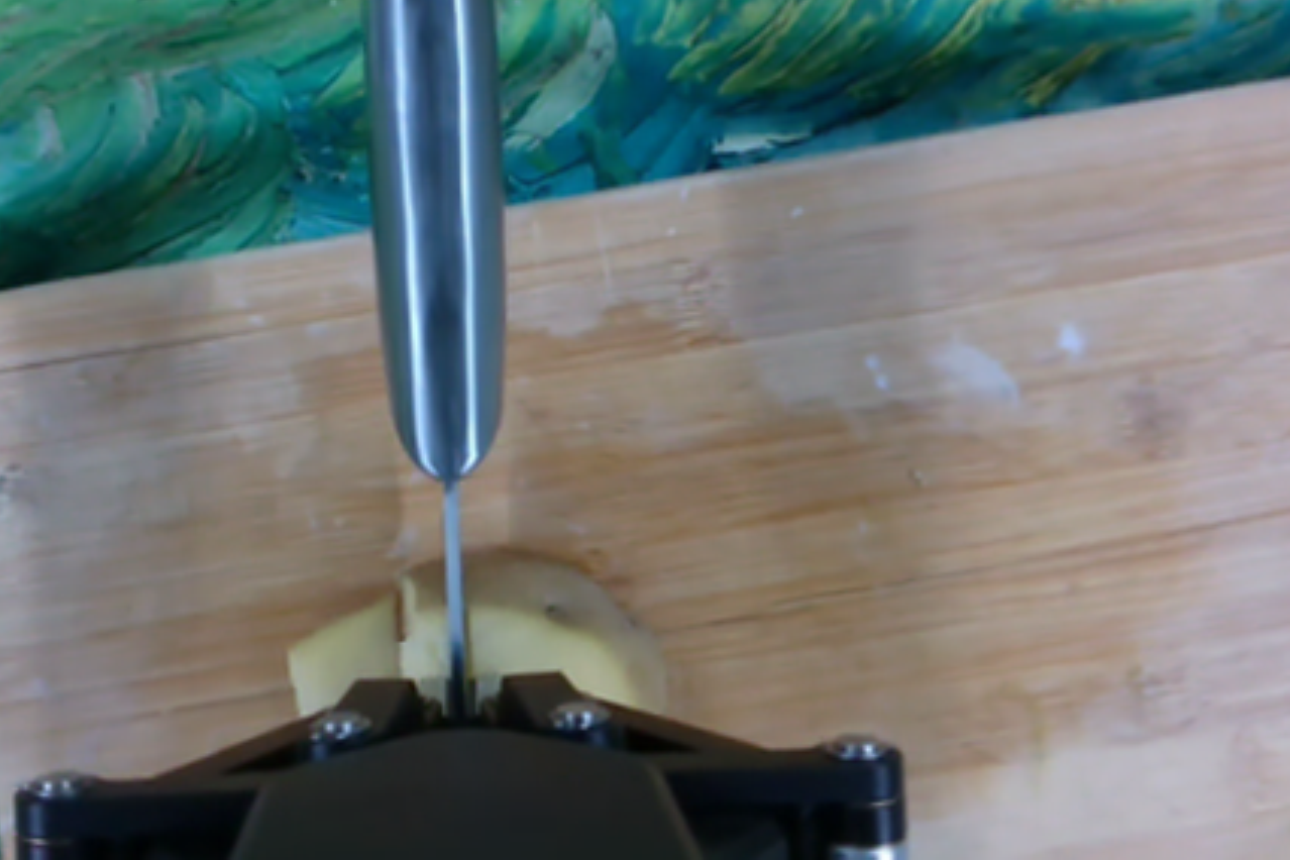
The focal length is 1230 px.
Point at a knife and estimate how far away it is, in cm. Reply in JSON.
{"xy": [437, 134], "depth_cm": 13.4}
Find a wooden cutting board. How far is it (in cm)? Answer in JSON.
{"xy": [1006, 467], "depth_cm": 27.8}
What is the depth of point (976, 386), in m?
0.279
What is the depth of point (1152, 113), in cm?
28.2
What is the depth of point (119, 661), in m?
0.274
